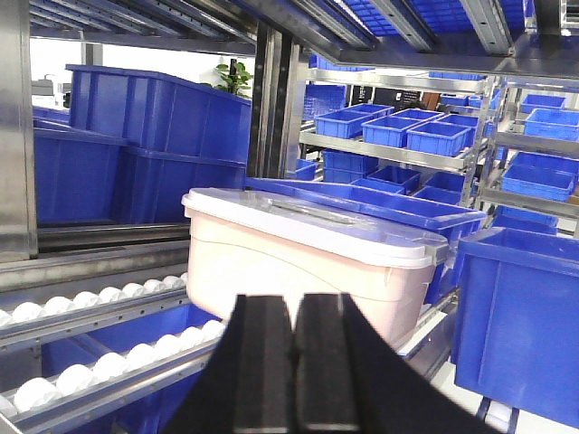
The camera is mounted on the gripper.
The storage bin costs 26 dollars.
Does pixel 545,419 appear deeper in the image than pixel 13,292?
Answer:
No.
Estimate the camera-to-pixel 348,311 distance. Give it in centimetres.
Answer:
10 centimeters.
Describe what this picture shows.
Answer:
A pale, lidded bin sits on metal shelving with white rollers, surrounded by many blue plastic bins, with dark gripper fingers in the foreground.
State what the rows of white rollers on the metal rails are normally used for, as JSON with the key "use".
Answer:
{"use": "letting containers roll or slide along easily"}
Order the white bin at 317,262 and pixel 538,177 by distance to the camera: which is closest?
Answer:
The white bin at 317,262.
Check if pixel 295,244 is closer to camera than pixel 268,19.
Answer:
Yes.
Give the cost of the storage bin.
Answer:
26 dollars
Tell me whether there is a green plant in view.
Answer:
Yes, some green leaves are visible in the background.
